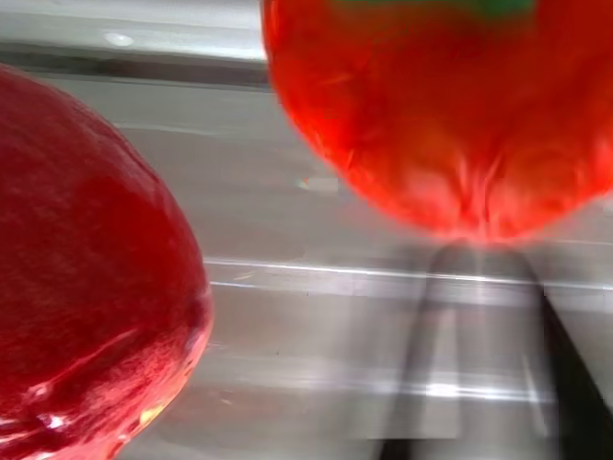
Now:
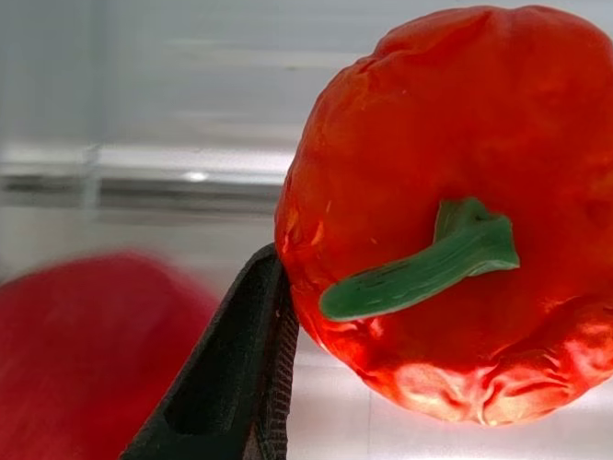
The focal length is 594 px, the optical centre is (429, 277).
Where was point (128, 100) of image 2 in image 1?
out of view
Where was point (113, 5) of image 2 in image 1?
out of view
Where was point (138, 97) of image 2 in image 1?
out of view
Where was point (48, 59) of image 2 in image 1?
out of view
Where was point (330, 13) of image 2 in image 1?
out of view
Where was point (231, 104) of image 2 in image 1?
out of view
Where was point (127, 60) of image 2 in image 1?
out of view
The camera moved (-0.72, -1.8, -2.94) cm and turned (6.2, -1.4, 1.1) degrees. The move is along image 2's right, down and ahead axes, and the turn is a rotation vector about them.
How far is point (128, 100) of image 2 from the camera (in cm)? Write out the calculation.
Match in image 1: out of view, so can't triangulate
Depth ≈ 19.6 cm
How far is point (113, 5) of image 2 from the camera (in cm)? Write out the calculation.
Match in image 1: out of view, so can't triangulate
Depth ≈ 19.5 cm
